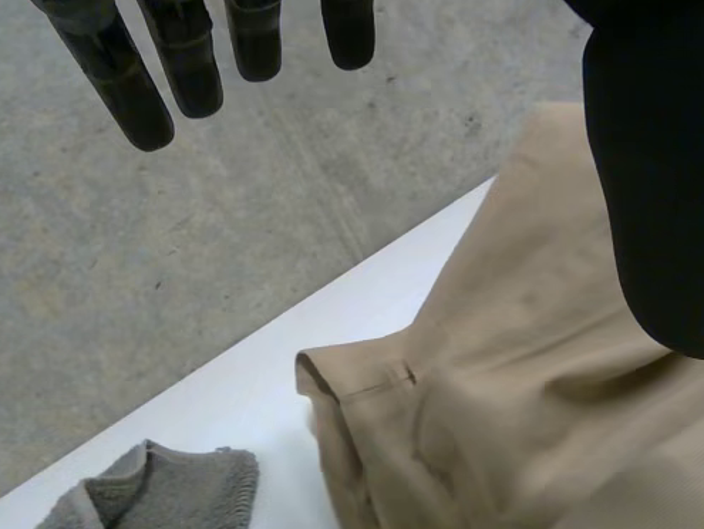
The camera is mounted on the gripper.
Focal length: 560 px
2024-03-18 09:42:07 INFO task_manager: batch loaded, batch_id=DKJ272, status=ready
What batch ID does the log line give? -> DKJ272
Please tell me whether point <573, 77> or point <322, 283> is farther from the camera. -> Point <573, 77>, it's more distant.
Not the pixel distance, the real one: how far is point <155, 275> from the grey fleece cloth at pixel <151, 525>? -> It comes to 32.5 centimeters.
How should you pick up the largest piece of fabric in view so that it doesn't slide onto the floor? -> Grip a thick fold and lift slowly
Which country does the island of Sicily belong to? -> Italy
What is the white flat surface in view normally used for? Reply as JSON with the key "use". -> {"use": "holding things while you work on them"}
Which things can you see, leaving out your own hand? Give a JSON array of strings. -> ["tan fabric item", "grey fuzzy cloth", "white surface", "grey floor"]
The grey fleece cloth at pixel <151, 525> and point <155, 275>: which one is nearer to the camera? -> The grey fleece cloth at pixel <151, 525>.
